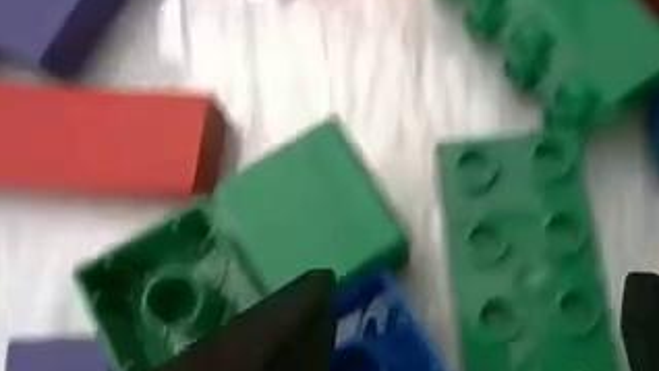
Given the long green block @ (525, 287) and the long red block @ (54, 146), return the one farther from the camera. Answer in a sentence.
The long red block lies farther out.
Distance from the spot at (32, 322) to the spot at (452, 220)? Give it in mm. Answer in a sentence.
I get 104 mm.
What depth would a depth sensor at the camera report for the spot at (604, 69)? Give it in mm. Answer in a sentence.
The depth is 134 mm.
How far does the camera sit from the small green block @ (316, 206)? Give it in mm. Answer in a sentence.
That's 137 mm.
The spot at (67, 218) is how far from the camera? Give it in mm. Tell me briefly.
Roughly 175 mm from the viewpoint.
